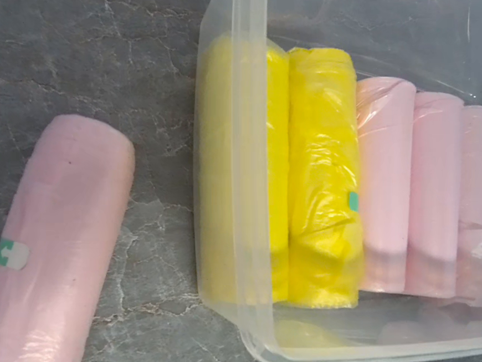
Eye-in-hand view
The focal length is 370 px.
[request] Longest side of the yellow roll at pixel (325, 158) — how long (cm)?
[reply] 13.9 cm
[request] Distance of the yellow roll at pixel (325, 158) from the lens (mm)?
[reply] 209 mm
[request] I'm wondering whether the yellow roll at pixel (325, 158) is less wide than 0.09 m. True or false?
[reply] true
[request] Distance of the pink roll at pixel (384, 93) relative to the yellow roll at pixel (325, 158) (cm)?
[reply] 6.7 cm
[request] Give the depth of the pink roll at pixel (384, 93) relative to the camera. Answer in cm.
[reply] 23.4 cm
